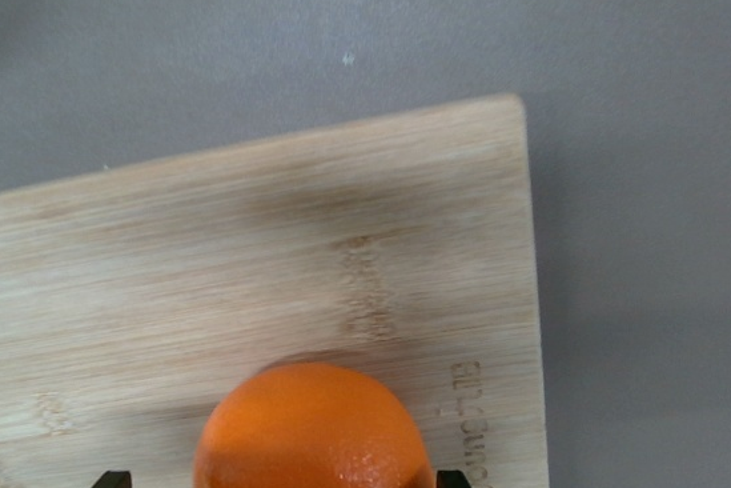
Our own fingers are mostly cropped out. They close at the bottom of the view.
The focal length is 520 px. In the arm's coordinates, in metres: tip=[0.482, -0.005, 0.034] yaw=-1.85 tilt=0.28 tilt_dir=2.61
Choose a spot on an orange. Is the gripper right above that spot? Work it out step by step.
Orange: pixel (312, 474)
Spot straight below the gripper: (286, 482)
Offset right in the image: about 0.011 m
Offset up in the image: about 0.023 m
Image right, in the arm's axes = (cos(yaw), sin(yaw)) = (cos(-1.85), sin(-1.85)) = (-0.276, -0.961)
Image up, in the arm's axes = (-sin(yaw), cos(yaw)) = (0.961, -0.276)
Move = offset right * image right + offset up * image up = 0.011 * (-0.276, -0.961) + 0.023 * (0.961, -0.276) = (0.019, -0.017) m
Goal = tip + move = (0.482, -0.005) + (0.019, -0.017) = (0.501, -0.022) m
Distance to move = sqrt(0.019^2 + (-0.017)^2) = 0.025 m
Lined up (within 0.02 m)? 0.025 >= 0.02, so no
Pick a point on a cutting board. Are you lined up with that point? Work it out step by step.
Cutting board: pixel (79, 315)
Spot straight below the gripper: (286, 482)
Offset right in the image: about -0.073 m
Offset up in the image: about 0.046 m
Image right, in the arm's axes = (cos(yaw), sin(yaw)) = (cos(-1.85), sin(-1.85)) = (-0.276, -0.961)
Image up, in the arm's axes = (-sin(yaw), cos(yaw)) = (0.961, -0.276)
Move = offset right * image right + offset up * image up = -0.073 * (-0.276, -0.961) + 0.046 * (0.961, -0.276) = (0.064, 0.057) m
Goal = tip + move = (0.482, -0.005) + (0.064, 0.057) = (0.546, 0.052) m
Distance to move = sqrt(0.064^2 + 0.057^2) = 0.086 m
Lined up (within 0.02 m)? 0.086 >= 0.02, so no
